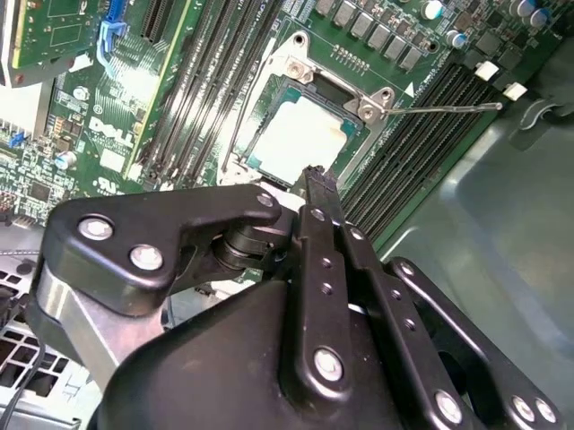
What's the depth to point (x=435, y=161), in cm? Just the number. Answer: 21.3
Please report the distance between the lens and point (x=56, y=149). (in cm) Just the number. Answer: 21.2
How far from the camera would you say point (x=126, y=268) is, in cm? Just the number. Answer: 6.5
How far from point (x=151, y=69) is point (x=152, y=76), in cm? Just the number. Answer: 0.4
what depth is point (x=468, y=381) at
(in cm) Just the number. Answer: 9.4
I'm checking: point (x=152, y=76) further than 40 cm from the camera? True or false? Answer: false
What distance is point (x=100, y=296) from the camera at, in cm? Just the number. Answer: 6.7
